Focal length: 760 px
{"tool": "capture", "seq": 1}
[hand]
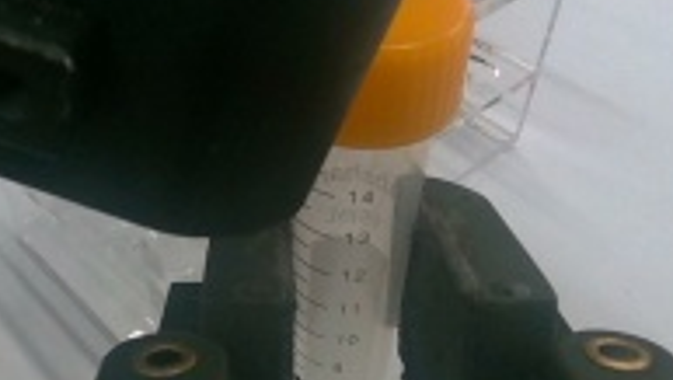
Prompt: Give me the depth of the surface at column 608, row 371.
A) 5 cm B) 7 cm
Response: B) 7 cm

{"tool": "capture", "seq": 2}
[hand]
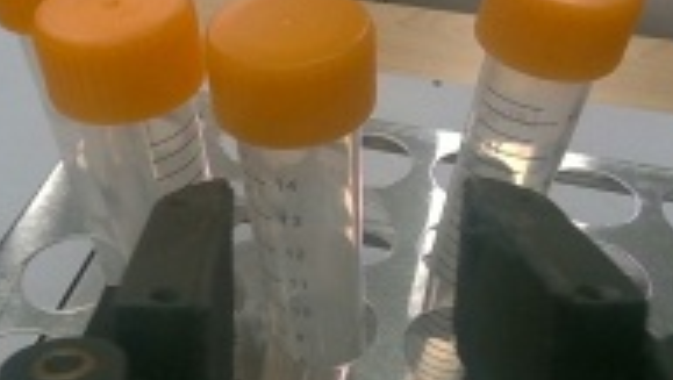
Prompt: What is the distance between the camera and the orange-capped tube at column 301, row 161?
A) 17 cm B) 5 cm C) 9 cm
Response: C) 9 cm

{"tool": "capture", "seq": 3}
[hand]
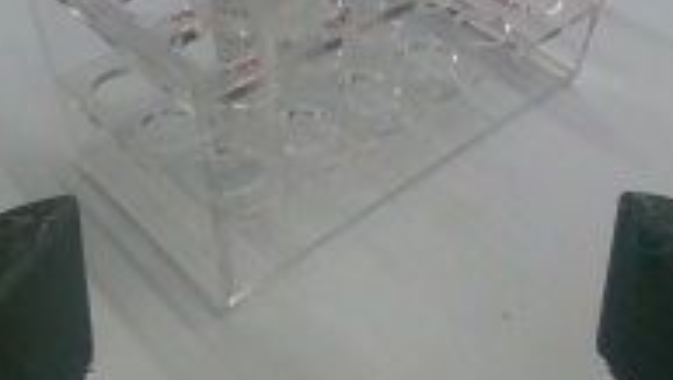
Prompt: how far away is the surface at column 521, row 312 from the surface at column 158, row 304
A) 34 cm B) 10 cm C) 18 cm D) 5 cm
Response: B) 10 cm

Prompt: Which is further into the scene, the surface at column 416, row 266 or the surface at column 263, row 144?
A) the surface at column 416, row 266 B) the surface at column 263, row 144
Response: A) the surface at column 416, row 266

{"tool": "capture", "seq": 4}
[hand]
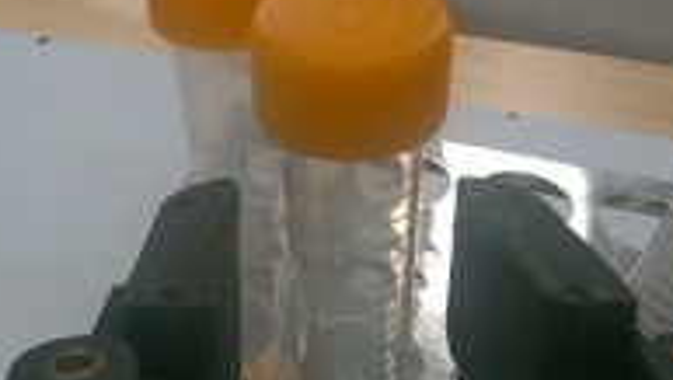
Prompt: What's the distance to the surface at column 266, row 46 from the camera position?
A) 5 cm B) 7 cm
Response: B) 7 cm

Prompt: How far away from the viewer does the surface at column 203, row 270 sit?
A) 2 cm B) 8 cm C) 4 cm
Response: B) 8 cm

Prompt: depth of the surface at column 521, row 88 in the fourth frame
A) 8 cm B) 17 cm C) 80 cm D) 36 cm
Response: D) 36 cm

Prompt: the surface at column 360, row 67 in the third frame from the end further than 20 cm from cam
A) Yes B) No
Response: B) No

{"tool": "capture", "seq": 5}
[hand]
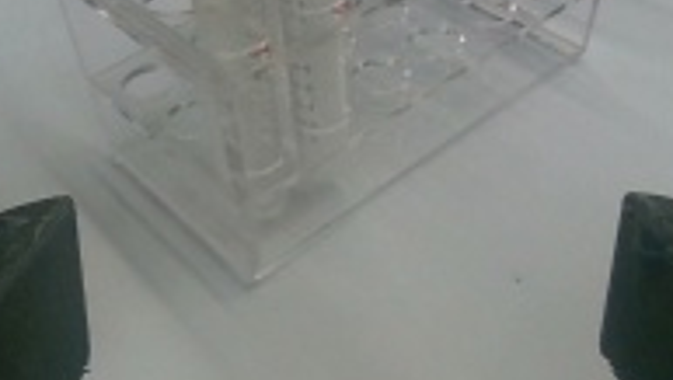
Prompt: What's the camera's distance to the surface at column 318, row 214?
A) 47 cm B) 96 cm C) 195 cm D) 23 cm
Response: D) 23 cm

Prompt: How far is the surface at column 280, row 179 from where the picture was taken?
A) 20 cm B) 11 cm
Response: A) 20 cm

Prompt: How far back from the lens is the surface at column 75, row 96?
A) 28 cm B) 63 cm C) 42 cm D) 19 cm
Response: A) 28 cm

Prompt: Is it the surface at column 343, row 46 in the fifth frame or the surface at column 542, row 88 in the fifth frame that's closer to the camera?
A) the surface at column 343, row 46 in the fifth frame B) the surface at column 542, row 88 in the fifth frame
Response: A) the surface at column 343, row 46 in the fifth frame

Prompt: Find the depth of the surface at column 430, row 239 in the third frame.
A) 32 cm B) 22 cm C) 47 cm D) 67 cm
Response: B) 22 cm

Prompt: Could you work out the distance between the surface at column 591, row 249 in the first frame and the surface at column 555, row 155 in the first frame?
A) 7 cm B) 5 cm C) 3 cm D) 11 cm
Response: B) 5 cm

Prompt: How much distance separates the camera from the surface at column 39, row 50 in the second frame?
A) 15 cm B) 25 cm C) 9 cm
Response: C) 9 cm

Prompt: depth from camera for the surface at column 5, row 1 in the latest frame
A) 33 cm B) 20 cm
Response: A) 33 cm

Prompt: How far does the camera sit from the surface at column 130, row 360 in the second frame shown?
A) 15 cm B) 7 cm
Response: B) 7 cm

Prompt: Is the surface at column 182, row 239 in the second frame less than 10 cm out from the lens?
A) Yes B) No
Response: A) Yes

